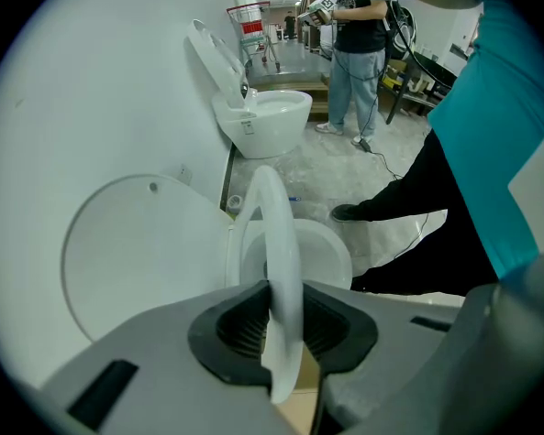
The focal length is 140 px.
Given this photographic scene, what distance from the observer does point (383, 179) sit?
87.7cm

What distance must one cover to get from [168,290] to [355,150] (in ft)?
4.57

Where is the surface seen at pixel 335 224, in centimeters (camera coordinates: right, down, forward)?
(40.3, 4.8, 83.2)

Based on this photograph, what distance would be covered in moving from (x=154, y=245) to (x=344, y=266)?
0.49m

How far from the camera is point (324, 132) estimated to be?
1.11 meters

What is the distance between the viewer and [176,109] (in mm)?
458

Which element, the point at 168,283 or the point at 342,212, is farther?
the point at 342,212

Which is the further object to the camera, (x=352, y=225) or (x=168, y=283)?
(x=352, y=225)

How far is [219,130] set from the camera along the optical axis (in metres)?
0.88

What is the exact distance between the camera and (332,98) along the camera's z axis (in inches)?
34.11

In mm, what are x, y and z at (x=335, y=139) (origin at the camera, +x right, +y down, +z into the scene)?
(559, -696, 1062)

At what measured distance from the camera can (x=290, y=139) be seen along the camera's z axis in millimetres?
942

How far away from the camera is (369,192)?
86.1 centimetres

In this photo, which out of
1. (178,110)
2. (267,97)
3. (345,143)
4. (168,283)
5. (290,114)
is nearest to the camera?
(168,283)

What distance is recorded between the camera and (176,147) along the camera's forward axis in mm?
502

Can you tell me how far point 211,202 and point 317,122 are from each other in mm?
1367

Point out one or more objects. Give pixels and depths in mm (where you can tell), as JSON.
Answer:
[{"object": "seat ring", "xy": [275, 228]}, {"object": "bowl", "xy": [327, 250], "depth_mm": 445}]

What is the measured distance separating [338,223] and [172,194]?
2.822 feet
